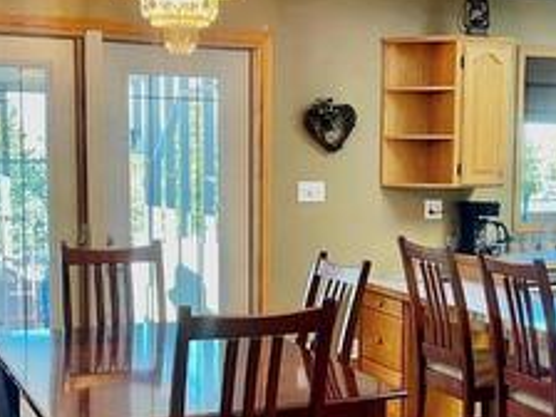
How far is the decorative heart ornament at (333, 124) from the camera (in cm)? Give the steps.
Edges: (329, 96), (329, 153)
Actual size ≈ 29.4 cm
Size in the image = 153 − 96 = 57 px
Focal length ≈ 940 px
Depth = focal length × actual size ÷ size in the image = 940 × 29.4 ÷ 57 = 484.8 cm
